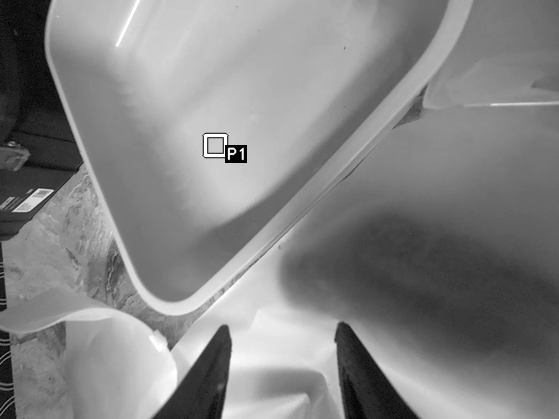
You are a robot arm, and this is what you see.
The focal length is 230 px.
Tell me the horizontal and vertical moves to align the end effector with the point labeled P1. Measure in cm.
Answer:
Left 6.9 centimetres, up 3.6 centimetres
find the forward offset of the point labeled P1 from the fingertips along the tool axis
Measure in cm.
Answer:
15.9 centimetres
